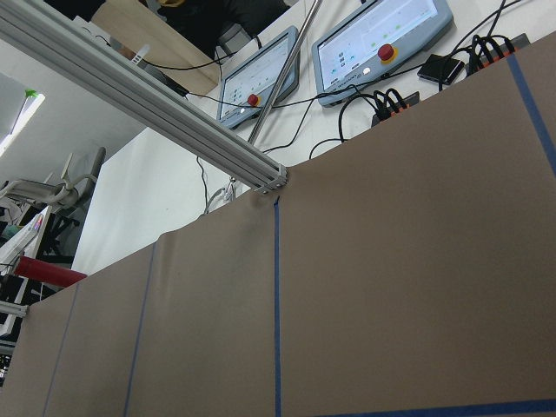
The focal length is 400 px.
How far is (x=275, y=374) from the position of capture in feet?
1.856

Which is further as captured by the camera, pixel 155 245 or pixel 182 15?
pixel 182 15

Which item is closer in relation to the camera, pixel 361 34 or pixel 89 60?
pixel 89 60

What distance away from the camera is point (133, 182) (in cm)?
149.2

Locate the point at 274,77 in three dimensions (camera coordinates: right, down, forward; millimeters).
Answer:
(-13, -335, 1040)

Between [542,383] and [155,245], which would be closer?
[542,383]

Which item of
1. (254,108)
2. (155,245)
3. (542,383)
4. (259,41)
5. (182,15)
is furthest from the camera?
(182,15)

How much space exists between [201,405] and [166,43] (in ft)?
3.335

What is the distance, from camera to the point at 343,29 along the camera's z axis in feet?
2.988

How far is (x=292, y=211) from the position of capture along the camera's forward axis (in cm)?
67.3

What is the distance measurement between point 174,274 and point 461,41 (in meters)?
0.709

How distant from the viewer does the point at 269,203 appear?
0.721 meters

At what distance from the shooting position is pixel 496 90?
1.651 ft

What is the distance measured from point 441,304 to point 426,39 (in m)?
0.501

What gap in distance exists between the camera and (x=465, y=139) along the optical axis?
507mm

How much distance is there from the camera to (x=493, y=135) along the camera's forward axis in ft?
1.587

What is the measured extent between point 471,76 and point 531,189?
19.1cm

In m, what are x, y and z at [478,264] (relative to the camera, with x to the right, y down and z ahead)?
(0.217, 0.062, 0.437)

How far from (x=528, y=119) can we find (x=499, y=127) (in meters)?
0.031

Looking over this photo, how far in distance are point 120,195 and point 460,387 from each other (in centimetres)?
138.8

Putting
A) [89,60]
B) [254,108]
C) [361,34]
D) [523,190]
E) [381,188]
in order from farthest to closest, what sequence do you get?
[254,108], [361,34], [381,188], [89,60], [523,190]

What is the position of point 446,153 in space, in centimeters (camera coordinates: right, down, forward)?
(21.5, -6.9, 51.8)

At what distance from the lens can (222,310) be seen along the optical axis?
2.289 feet
